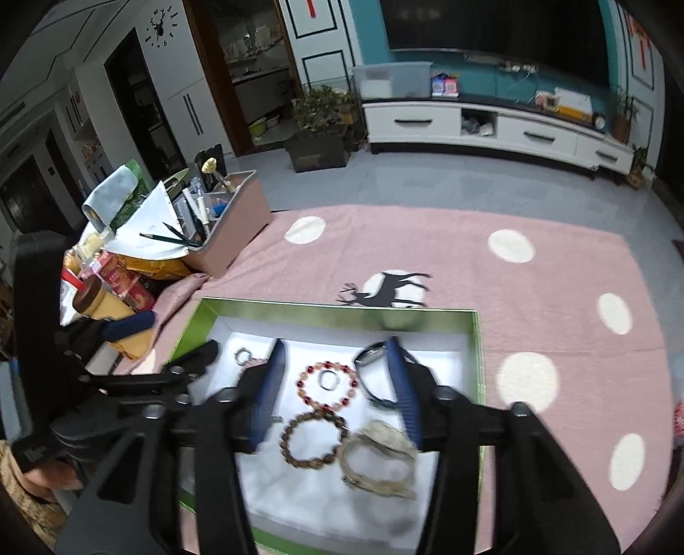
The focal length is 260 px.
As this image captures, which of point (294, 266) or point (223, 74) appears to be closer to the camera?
point (294, 266)

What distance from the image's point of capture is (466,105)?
3.845 feet

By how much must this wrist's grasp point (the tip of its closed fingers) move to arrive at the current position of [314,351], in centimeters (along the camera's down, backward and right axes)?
(4.3, -14.6, -2.7)

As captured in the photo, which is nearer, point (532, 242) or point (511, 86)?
point (532, 242)

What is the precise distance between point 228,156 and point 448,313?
9.214ft

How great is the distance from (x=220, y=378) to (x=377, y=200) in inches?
45.99

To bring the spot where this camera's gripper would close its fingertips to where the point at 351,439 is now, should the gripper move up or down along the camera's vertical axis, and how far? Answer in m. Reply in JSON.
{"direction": "down", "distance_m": 0.092}

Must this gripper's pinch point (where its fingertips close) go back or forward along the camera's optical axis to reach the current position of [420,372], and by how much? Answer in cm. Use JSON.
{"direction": "back", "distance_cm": 3.2}

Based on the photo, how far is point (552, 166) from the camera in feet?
3.99

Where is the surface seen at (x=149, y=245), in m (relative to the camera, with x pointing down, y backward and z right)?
(-0.054, -0.356, -0.317)

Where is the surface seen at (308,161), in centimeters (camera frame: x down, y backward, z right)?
(-76.3, -161.0, -20.1)

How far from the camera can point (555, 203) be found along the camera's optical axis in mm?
1023

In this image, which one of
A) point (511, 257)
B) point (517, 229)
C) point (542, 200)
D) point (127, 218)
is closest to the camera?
point (511, 257)

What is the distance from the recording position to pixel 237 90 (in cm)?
218.0

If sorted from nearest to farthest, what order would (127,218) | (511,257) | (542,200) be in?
1. (511,257)
2. (127,218)
3. (542,200)

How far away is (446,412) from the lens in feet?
0.24

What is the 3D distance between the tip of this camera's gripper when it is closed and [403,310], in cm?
9.2

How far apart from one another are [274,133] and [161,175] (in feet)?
6.27

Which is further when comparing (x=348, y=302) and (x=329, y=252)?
(x=329, y=252)

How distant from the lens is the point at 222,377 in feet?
0.89

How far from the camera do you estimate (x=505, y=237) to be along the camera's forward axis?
1.088 ft

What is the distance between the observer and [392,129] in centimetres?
145.6

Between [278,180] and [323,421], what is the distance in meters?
1.72

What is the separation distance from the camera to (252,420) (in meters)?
0.07

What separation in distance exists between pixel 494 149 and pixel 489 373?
1.68 m

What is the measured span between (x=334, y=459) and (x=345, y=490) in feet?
0.11

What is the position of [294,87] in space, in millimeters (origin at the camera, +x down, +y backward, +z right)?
(-2762, -3056, -642)
